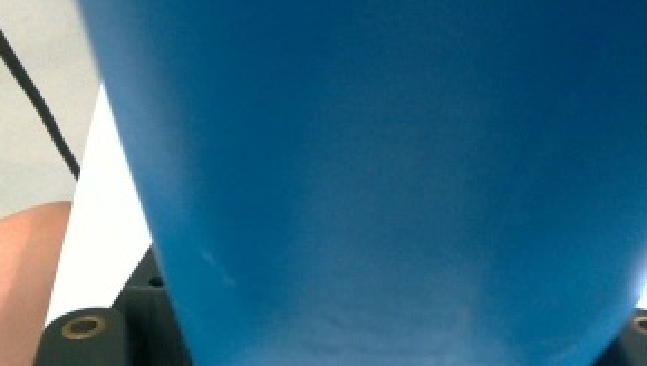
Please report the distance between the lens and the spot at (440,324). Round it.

5 centimetres

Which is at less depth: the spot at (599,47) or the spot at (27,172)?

The spot at (599,47)

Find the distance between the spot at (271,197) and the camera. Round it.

4 centimetres

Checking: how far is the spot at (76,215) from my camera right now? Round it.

29 centimetres

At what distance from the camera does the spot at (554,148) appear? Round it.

4 centimetres

